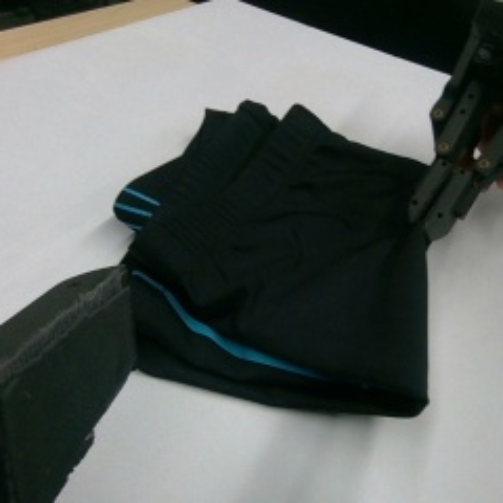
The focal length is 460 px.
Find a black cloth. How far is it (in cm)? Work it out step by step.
Position in the image: (275, 258)
Edges: (124, 259), (424, 259)
Span in the image = 424 - 124 = 300 px
Real span: about 15.7 cm
Depth = focal length * real span / span in the image = 460 * 15.7 / 300 = 24.1 cm
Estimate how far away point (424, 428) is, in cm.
21.3
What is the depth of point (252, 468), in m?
0.185
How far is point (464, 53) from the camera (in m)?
0.262
